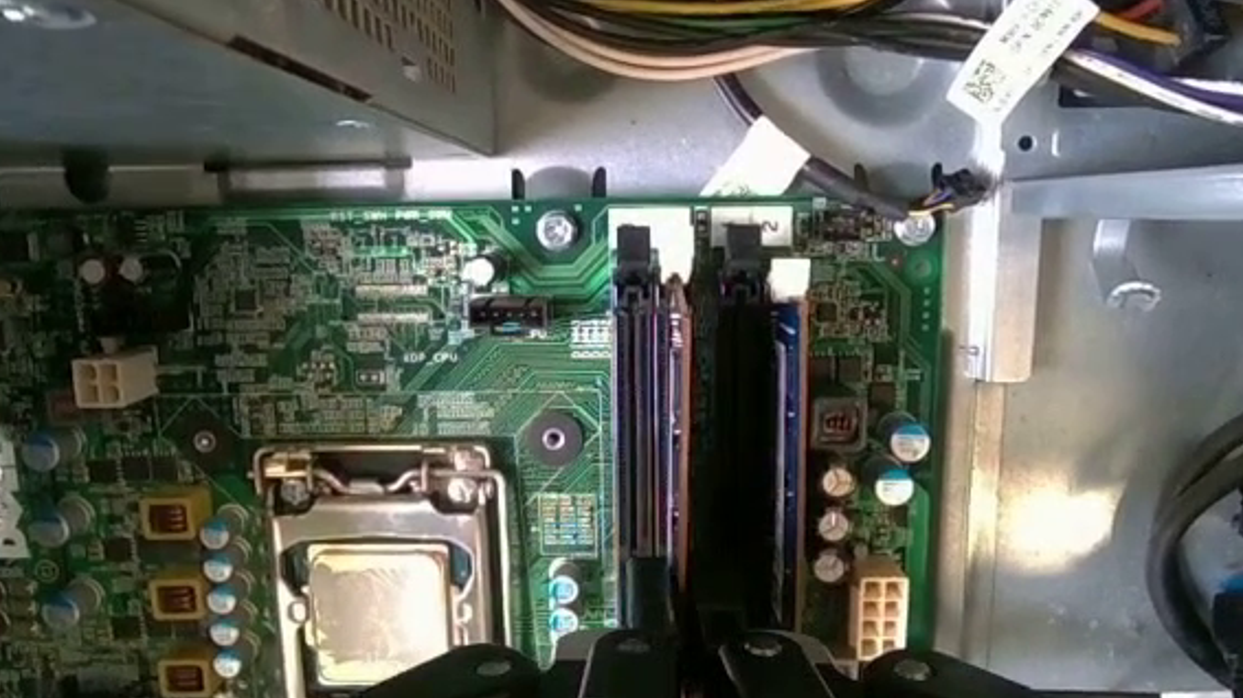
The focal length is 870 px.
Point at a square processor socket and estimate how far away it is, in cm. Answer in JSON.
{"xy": [381, 598], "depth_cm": 18.5}
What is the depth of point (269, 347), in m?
0.181
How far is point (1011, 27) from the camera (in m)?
0.143
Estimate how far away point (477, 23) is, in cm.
16.3
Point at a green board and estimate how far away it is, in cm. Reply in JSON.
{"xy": [304, 325], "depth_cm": 18.0}
